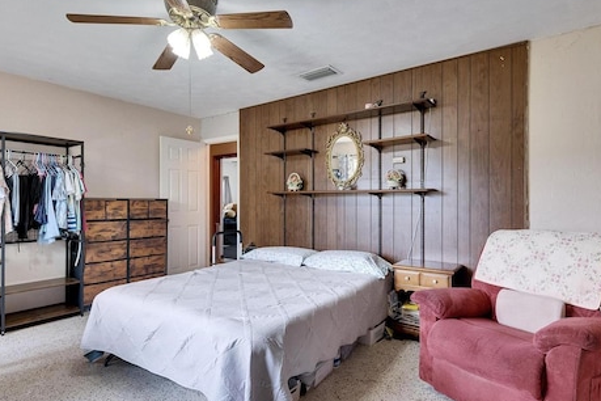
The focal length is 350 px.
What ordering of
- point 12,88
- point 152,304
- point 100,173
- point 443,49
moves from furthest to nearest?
1. point 100,173
2. point 12,88
3. point 443,49
4. point 152,304

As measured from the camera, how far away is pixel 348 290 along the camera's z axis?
8.85 feet

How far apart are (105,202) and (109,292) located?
5.86ft

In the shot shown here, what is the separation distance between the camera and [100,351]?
2.58 metres

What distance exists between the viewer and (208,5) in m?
2.19

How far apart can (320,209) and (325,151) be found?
2.27 feet

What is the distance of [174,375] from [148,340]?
0.30 meters

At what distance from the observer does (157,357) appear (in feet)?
6.86

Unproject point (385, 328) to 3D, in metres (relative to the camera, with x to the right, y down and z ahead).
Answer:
(0.78, 1.18, 3.24)

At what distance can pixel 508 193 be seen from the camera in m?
3.02

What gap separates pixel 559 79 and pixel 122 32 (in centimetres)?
350

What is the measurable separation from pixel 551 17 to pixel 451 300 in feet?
7.10

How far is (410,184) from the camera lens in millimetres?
3546

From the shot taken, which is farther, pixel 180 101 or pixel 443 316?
pixel 180 101

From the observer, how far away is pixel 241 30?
2716mm

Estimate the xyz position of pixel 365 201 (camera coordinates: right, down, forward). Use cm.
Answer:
(72, 0, 385)

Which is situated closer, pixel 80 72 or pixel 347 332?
pixel 347 332

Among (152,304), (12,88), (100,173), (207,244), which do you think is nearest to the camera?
(152,304)

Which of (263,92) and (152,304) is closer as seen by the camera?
(152,304)

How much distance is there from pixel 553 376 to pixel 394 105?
2.43 meters

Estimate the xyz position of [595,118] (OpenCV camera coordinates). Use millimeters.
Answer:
(2261, -630, 2683)

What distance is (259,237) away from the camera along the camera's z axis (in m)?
4.79

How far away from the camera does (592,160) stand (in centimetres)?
269
